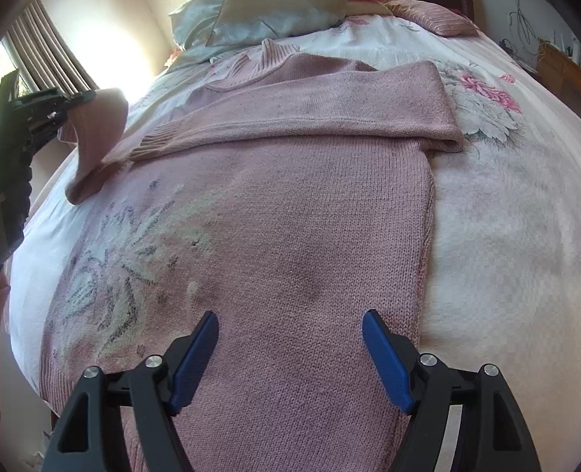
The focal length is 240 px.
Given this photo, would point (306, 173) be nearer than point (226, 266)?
No

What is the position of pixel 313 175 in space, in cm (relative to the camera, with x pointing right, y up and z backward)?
(1.8, 4.8, -18.2)

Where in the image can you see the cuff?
(101, 118)

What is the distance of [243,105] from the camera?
10.55 inches

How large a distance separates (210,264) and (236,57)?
1.904 feet

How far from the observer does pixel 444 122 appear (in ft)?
0.54

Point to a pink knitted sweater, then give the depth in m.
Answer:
(291, 226), 0.165 m

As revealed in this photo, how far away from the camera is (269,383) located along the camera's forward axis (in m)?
0.12

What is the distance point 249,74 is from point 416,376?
1.380ft

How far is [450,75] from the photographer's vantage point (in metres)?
0.24

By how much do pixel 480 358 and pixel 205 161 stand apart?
0.29 metres

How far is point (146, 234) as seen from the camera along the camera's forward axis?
208 mm

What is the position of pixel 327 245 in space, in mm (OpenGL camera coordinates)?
(24, -6, -150)

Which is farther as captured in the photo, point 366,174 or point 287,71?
point 287,71

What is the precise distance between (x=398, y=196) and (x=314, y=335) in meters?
0.11

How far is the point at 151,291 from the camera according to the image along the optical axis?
176mm

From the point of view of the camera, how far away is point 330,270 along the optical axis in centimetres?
14.2

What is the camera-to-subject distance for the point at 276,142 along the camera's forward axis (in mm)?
217

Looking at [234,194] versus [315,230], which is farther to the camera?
[234,194]
